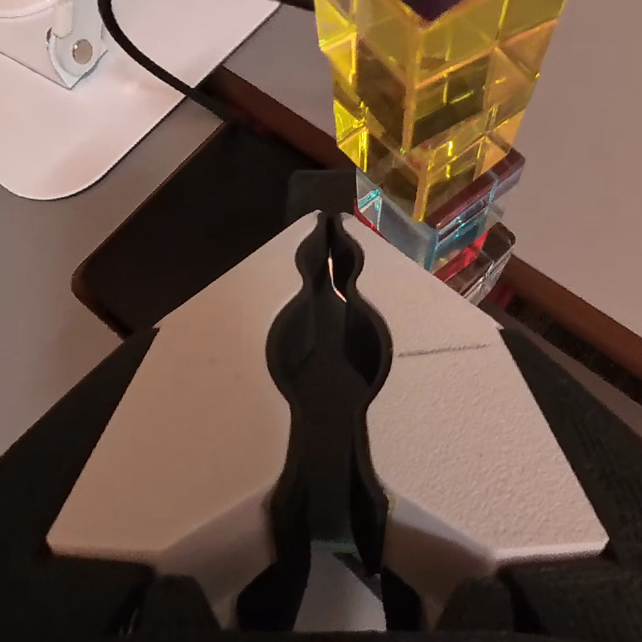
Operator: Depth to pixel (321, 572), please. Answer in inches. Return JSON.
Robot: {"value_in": 7.7}
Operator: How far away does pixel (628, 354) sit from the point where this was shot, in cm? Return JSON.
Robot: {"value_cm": 20.6}
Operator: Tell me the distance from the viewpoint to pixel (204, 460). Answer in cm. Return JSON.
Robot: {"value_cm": 7.7}
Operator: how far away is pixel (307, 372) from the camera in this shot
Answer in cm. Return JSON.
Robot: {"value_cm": 19.3}
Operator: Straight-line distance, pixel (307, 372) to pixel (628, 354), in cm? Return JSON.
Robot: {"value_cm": 11.3}
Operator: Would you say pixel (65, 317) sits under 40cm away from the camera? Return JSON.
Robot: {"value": true}
